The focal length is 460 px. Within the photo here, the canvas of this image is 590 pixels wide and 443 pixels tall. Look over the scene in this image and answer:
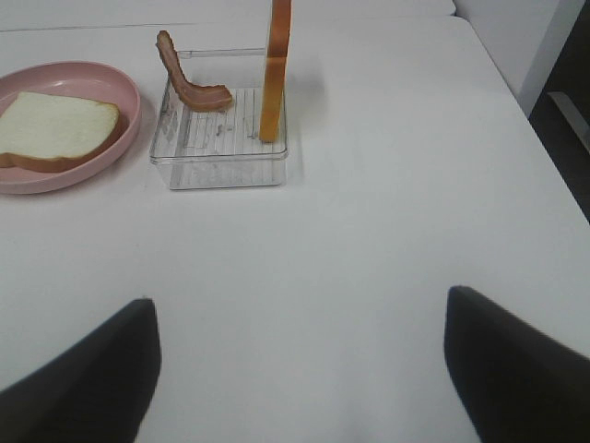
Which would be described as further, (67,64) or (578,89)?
(578,89)

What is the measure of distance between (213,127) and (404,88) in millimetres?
243

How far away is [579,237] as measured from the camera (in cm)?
42.8

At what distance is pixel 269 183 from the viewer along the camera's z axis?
47.1cm

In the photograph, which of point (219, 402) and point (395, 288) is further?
point (395, 288)

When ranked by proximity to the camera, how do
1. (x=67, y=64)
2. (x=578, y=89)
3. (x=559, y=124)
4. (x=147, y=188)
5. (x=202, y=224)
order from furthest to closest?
1. (x=578, y=89)
2. (x=559, y=124)
3. (x=67, y=64)
4. (x=147, y=188)
5. (x=202, y=224)

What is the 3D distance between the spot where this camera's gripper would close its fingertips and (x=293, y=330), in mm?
261

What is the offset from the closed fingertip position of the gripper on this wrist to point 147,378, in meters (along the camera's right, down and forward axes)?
(-0.035, 0.010, -0.010)

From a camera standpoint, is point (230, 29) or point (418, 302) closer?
point (418, 302)

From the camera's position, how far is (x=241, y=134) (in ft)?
1.728

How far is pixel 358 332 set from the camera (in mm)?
369

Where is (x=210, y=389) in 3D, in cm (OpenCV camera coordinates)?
(-6.3, 13.7, 34.3)

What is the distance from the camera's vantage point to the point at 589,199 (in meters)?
1.463

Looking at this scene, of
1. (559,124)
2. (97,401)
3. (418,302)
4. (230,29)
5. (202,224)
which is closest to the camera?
(97,401)

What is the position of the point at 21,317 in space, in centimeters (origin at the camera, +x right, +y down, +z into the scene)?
(-22.5, 9.2, 38.3)

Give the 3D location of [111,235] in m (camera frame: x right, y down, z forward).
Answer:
(-0.174, 0.029, 0.437)

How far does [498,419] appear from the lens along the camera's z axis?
0.095m

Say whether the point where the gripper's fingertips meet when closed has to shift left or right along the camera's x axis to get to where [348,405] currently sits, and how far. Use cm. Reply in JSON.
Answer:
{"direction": "right", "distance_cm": 3.8}

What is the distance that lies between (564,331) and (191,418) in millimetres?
294

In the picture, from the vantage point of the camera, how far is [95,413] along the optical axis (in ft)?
0.278

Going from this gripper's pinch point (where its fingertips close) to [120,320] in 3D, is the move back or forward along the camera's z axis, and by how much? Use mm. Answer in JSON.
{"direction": "back", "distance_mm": 19}

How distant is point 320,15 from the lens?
69.8 centimetres

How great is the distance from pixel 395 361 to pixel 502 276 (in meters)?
0.127

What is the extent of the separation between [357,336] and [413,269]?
83 millimetres

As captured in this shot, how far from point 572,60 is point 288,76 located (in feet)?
5.805

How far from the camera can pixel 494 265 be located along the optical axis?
1.344 feet

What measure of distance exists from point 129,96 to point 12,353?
30.5 centimetres
